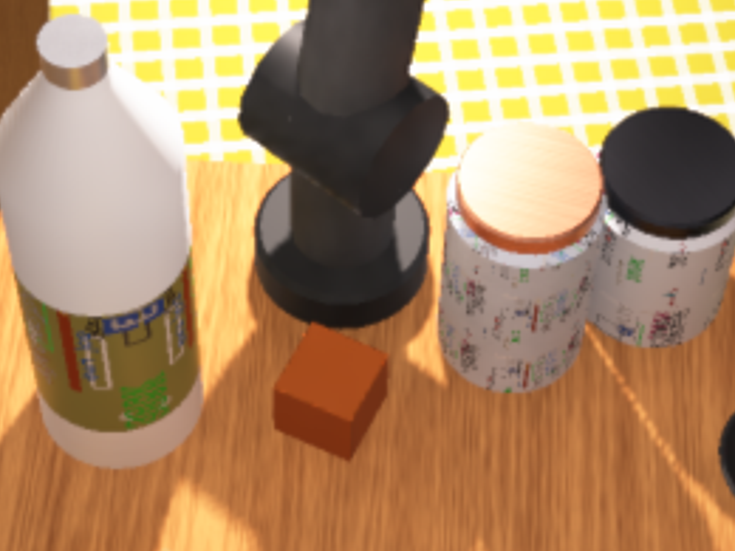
> Would you say the spot at pixel (544, 377) is behind the spot at pixel (63, 151), depth-wise, from the camera's view?
Yes
> From the camera, how far is the spot at pixel (193, 134)? Reply in plain English.
As far as I can tell, the spot at pixel (193, 134) is 1.327 m from the camera.
> What depth does the camera see the spot at pixel (137, 340) at? Reply in plain English.
Looking through the camera, the spot at pixel (137, 340) is about 1.099 m away.
> Could you estimate how far the bottle near (100, 252) is from the camera? Reply in plain English.
In this image, the depth of the bottle near (100, 252) is roughly 1.027 m.
> the depth at the spot at pixel (134, 145)? Reply in plain English.
The photo places the spot at pixel (134, 145) at a depth of 1.000 m.
> Distance between the bottle near (100, 252) and the spot at pixel (193, 134) please
Reply in plain English.
The 3D distance between the bottle near (100, 252) and the spot at pixel (193, 134) comes to 0.310 m.
> Estimate the true distance between the spot at pixel (63, 151) and the spot at pixel (134, 145). Reply in plain English.
As the crow flies, the spot at pixel (63, 151) to the spot at pixel (134, 145) is 0.032 m.
